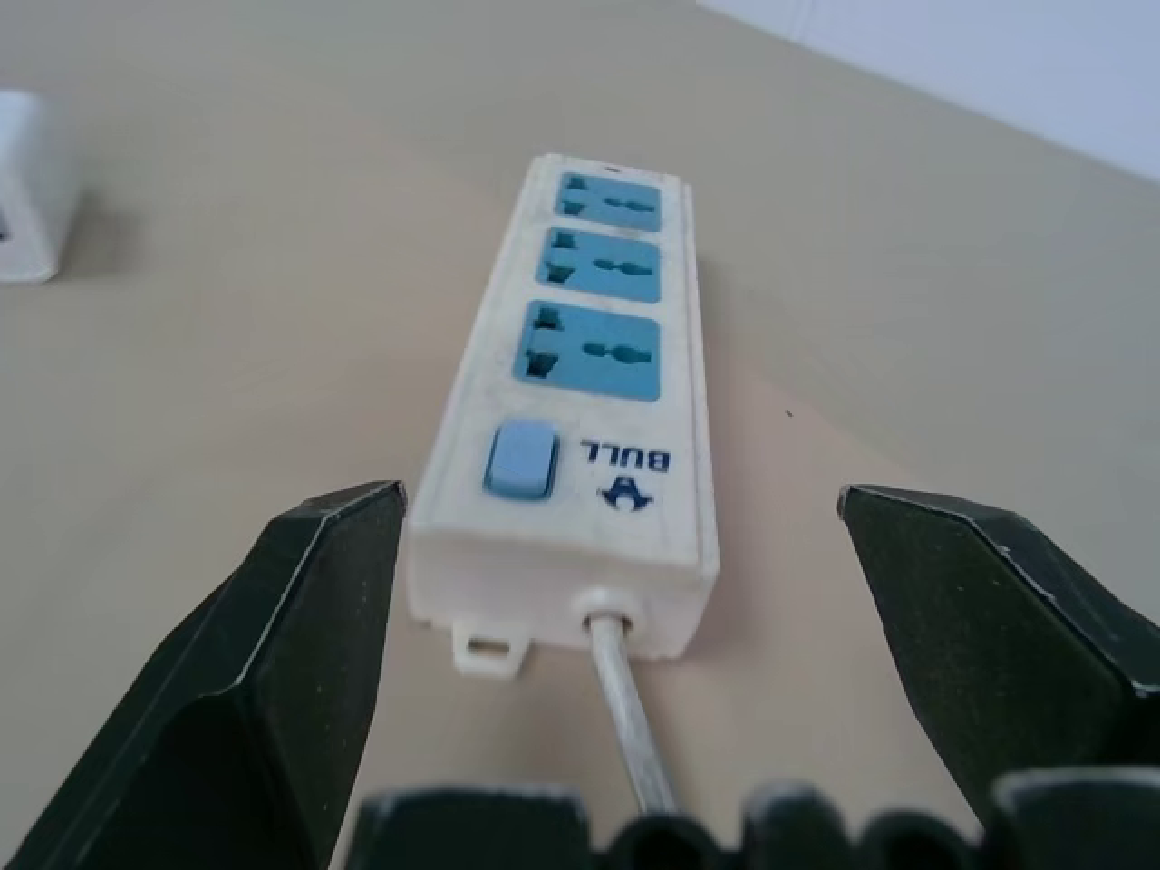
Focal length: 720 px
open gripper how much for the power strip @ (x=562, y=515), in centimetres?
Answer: It's about 5.9 cm across.
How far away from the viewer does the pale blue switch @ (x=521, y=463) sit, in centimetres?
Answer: Approximately 13.5 cm.
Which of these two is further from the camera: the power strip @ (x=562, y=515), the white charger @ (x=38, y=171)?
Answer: The white charger is farther.
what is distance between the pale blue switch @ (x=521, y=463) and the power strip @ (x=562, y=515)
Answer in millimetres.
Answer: Around 13 mm, point to point.
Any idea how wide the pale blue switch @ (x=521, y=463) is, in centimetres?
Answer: Looks like 1.2 cm.
